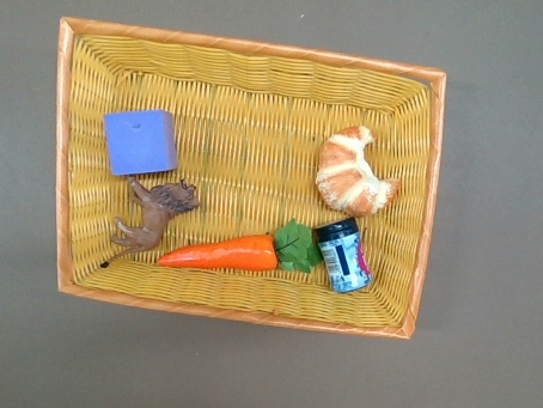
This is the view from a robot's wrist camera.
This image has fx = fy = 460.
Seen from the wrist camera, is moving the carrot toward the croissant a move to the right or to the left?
right
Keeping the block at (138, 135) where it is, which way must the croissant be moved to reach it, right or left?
left
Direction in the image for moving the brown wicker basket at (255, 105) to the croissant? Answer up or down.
down
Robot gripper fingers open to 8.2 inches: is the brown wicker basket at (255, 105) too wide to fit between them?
Yep
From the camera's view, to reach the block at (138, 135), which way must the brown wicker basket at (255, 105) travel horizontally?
left
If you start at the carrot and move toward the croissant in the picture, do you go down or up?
up
